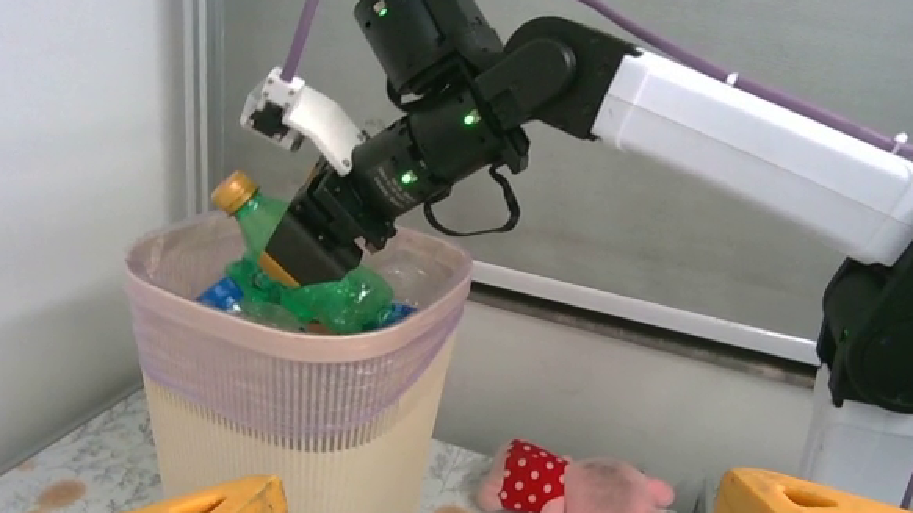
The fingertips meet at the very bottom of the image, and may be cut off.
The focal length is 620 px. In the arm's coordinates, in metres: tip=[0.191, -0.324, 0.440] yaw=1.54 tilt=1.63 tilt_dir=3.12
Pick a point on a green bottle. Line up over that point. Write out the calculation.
Green bottle: pixel (262, 233)
Where the gripper would land: below the image
Gap right in the image ≈ -0.160 m
Gap up in the image ≈ 0.346 m
Image right, in the arm's axes = (cos(yaw), sin(yaw)) = (cos(1.54), sin(1.54)) = (0.031, 1.000)
Image up, in the arm's axes = (-sin(yaw), cos(yaw)) = (-1.000, 0.031)
Move = gap right × image right + gap up × image up = -0.160 × (0.031, 1.000) + 0.346 × (-1.000, 0.031) = (-0.351, -0.149) m
Goal = tip + move = (0.191, -0.324) + (-0.351, -0.149) = (-0.160, -0.473) m
Length of the move = √((-0.351)² + (-0.149)²) = 0.381 m
Already lined up (within 0.02 m)? 0.381 ≥ 0.02, so no
